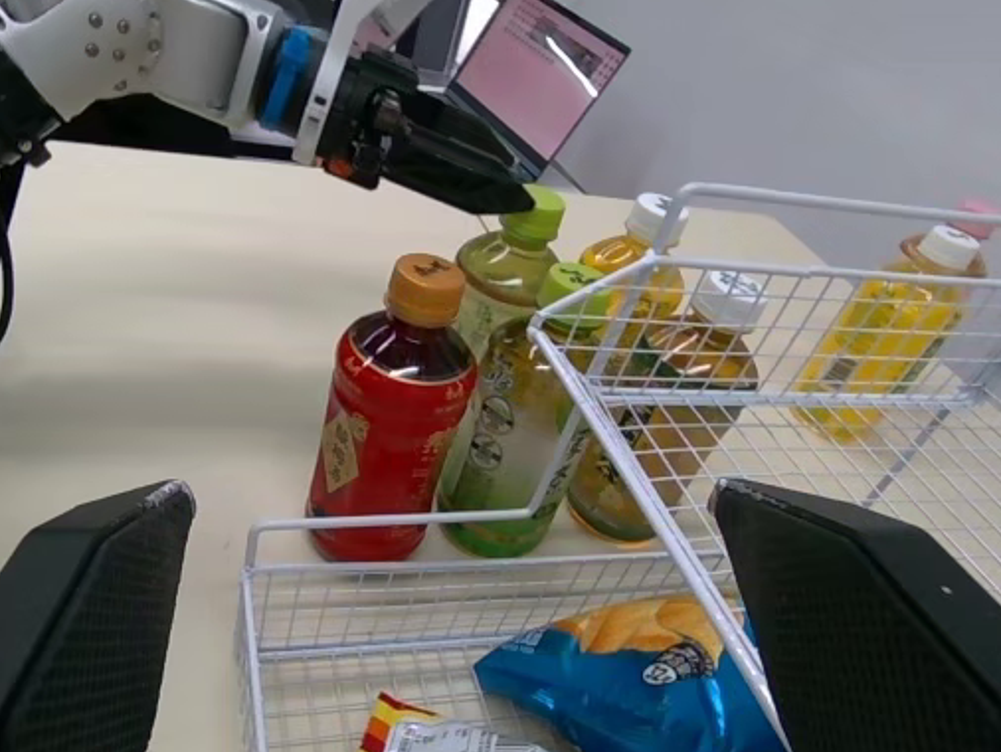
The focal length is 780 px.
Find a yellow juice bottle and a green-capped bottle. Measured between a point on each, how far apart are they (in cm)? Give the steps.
Yellow juice bottle: at (891, 311), depth ≈ 53.0 cm
Green-capped bottle: at (503, 262), depth ≈ 36.5 cm
Gap across the image ≈ 29.0 cm
Depth gap = 53.0 - 36.5 = 16.5 cm
Straight-line distance = sqrt(gap across the image^2 + depth gap^2) = sqrt(29.0^2 + 16.5^2) = 33.4 cm
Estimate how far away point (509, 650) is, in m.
0.339
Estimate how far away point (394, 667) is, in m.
0.360
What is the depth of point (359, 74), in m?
0.349
